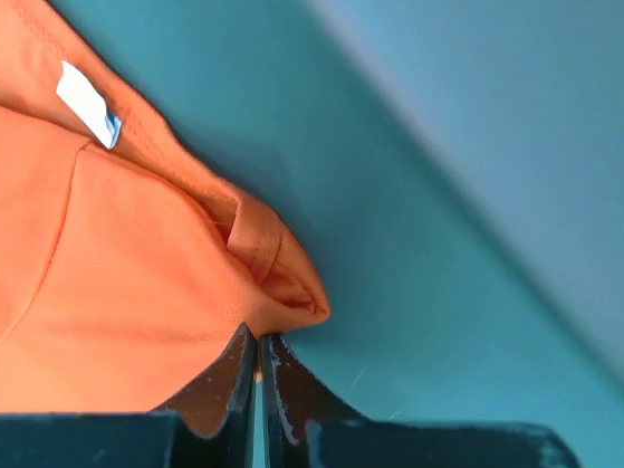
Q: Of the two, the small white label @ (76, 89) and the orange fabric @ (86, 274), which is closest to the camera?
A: It looks like the small white label is nearer.
